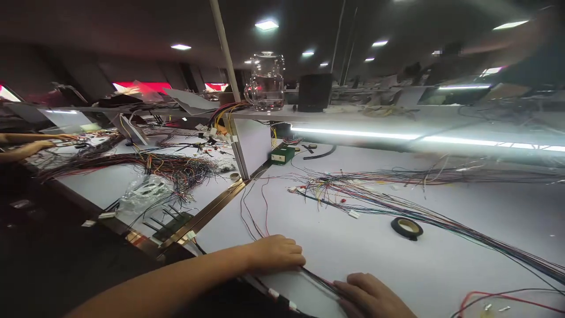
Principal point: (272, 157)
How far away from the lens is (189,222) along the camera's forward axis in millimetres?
432

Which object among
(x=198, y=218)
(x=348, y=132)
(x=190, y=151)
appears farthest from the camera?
(x=190, y=151)

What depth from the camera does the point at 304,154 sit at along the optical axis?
0.802 meters

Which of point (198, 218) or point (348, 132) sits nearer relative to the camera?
point (348, 132)

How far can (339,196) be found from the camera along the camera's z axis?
491 millimetres

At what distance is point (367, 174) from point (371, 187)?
9.3 cm

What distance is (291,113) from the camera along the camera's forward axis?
1.241ft

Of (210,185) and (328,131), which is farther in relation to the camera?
(210,185)

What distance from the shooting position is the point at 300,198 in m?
0.488

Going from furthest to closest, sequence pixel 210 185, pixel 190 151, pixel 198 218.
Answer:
pixel 190 151 → pixel 210 185 → pixel 198 218

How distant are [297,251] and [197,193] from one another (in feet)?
1.425

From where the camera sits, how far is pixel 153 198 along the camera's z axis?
47.7 cm

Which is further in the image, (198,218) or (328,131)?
(198,218)

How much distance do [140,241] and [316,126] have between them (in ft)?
2.049

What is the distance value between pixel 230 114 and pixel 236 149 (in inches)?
6.29

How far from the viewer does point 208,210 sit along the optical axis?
46.5 centimetres

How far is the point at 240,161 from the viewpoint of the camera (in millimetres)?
544

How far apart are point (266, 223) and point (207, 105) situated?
53.2cm

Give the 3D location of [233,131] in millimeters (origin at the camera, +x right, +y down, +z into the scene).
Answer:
(-125, -111, 450)

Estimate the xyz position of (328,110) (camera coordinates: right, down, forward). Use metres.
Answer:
(0.142, -0.158, 0.352)

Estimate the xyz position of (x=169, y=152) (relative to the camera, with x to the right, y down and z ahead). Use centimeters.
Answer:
(-67.9, -4.8, 91.8)

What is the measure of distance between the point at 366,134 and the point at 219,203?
1.699ft

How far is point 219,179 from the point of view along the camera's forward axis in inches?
24.01
